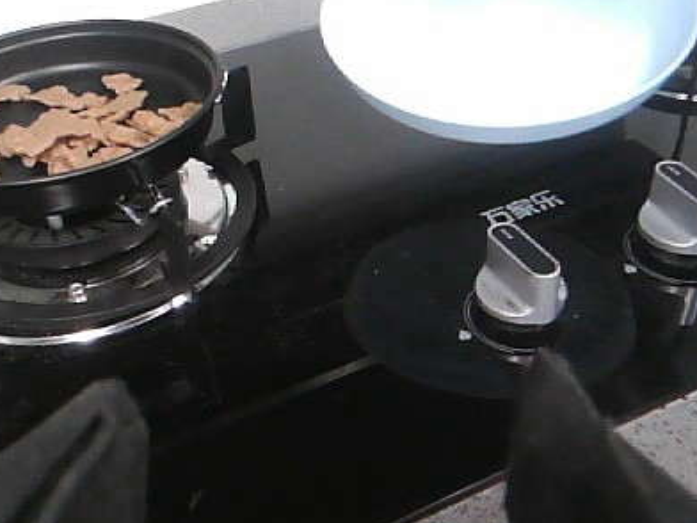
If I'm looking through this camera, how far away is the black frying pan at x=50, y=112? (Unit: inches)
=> About 17.7 inches
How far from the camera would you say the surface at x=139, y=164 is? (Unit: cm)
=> About 38.3 centimetres
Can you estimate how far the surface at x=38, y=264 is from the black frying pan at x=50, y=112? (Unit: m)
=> About 0.082 metres
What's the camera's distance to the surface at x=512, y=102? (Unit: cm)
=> About 42.3 centimetres
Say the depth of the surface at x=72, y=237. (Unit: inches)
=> About 16.7 inches
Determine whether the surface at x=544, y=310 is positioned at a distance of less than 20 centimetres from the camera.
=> Nope
